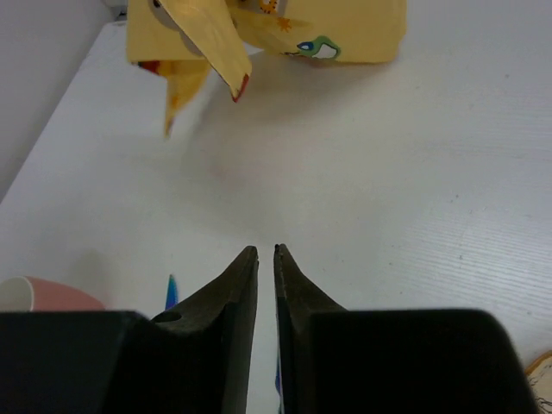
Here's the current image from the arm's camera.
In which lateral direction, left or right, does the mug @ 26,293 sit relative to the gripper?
left
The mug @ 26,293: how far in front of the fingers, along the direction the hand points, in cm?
8.4 centimetres
